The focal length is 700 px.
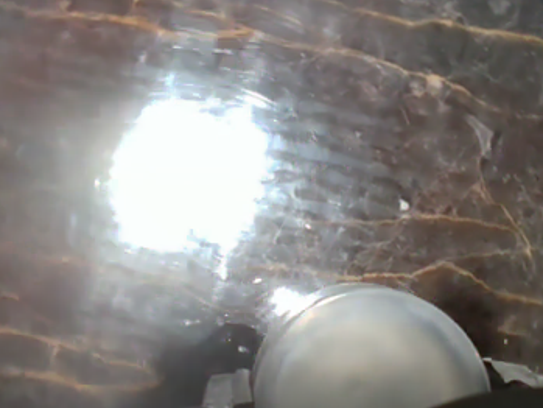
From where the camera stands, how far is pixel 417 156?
294mm

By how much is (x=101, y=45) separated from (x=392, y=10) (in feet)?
0.397

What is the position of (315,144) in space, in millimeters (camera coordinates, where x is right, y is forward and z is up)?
(18, 291, 25)

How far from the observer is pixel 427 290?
29.0 cm

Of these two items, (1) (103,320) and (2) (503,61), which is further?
(2) (503,61)

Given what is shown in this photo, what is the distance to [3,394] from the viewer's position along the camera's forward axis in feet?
0.886

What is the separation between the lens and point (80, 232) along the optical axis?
278 millimetres

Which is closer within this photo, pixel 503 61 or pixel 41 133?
pixel 41 133

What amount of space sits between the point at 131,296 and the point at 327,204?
0.288 ft

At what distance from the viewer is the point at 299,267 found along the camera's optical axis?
28.6 cm

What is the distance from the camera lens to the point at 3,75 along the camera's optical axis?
28.1 centimetres

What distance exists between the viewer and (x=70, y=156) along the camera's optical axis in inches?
11.04

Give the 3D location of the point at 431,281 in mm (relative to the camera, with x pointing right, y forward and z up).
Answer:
(65, 291, -32)

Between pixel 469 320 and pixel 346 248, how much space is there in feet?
0.190

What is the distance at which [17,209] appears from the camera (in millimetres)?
277

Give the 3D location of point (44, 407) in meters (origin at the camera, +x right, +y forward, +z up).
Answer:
(-0.089, 0.271, -0.080)

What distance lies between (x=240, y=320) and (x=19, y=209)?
9.9cm

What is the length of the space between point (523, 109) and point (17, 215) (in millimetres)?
211

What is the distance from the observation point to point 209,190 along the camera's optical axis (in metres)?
0.285

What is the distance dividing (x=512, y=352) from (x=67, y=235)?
0.186m
